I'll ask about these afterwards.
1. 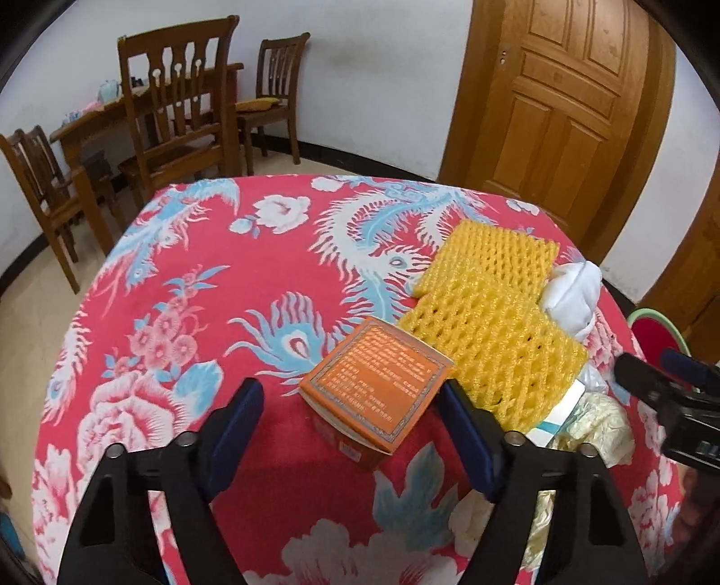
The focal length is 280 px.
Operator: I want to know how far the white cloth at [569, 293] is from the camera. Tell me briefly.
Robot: It's roughly 0.129 metres from the lens.
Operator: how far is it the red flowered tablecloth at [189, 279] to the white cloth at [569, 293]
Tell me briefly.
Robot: Roughly 0.264 metres.
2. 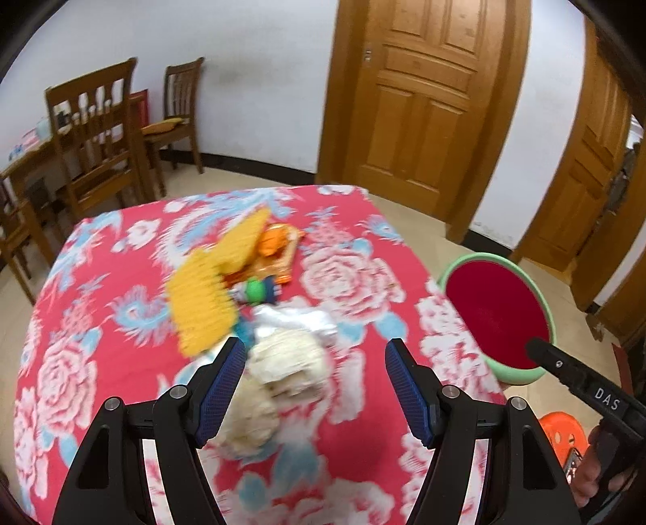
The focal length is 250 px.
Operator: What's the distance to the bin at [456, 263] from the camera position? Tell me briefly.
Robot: The bin at [456, 263] sits about 0.374 metres away.
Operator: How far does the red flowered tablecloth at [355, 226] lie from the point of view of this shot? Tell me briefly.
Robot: That's 0.363 metres.
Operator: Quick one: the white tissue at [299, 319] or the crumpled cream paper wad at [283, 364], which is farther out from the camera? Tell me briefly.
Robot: The white tissue is the more distant one.
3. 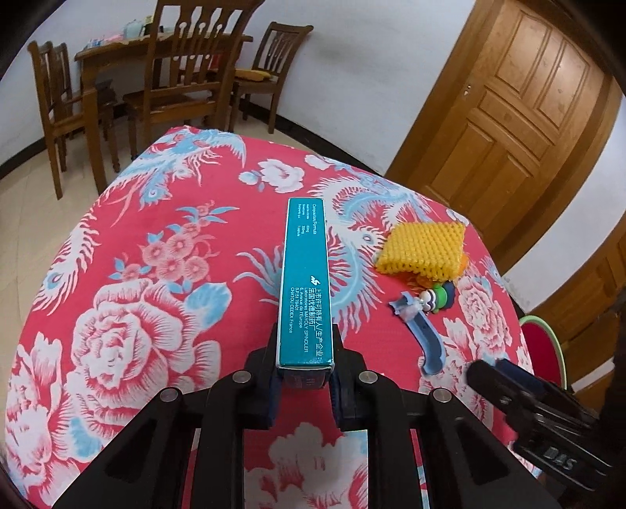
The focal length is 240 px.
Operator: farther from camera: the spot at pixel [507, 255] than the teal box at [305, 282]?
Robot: yes
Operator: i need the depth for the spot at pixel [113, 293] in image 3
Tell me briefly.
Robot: It's about 0.129 metres away.
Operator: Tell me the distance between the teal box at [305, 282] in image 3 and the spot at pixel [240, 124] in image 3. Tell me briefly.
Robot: Around 1.968 metres.
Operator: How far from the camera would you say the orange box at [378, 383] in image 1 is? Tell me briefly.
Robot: Maybe 0.104 metres.
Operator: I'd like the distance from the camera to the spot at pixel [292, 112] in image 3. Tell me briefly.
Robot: It's roughly 1.546 metres from the lens.
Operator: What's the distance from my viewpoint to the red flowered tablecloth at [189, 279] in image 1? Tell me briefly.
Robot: 0.189 metres from the camera.
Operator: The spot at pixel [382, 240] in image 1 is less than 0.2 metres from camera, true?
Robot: no
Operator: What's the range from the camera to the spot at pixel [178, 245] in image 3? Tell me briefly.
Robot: Roughly 0.171 metres from the viewpoint.
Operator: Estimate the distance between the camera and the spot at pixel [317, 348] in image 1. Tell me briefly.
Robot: About 0.164 metres from the camera.
